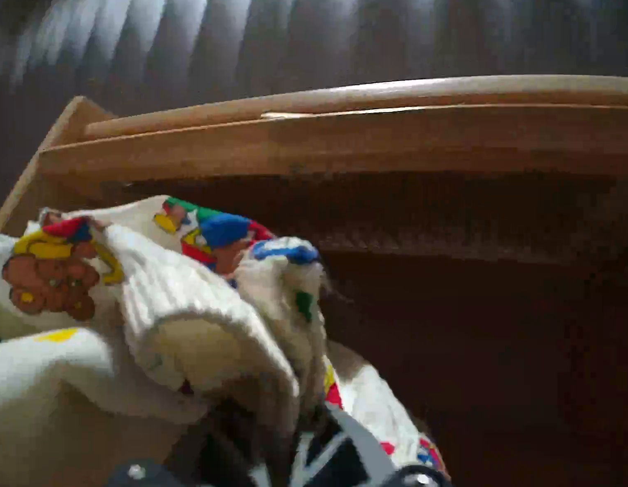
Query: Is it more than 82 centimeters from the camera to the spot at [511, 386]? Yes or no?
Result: No
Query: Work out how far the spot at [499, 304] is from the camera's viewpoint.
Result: Approximately 42.9 centimeters.
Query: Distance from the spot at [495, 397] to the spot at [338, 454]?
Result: Roughly 39.3 centimeters.
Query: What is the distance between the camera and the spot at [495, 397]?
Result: 41.2 centimeters, roughly.
